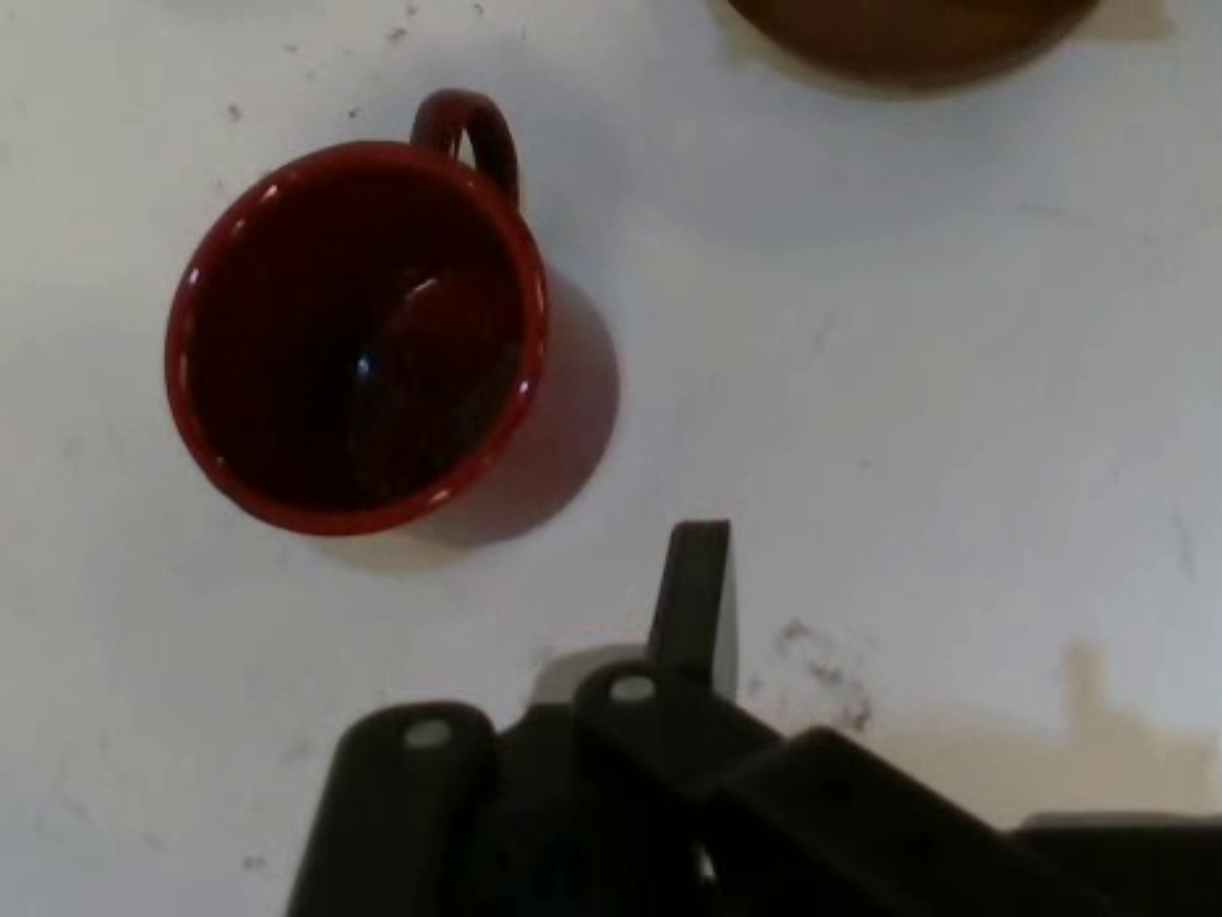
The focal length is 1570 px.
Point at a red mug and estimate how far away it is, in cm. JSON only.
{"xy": [359, 340], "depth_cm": 48.0}
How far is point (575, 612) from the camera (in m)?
0.451
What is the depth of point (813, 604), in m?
0.440
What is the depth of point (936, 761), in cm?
42.3
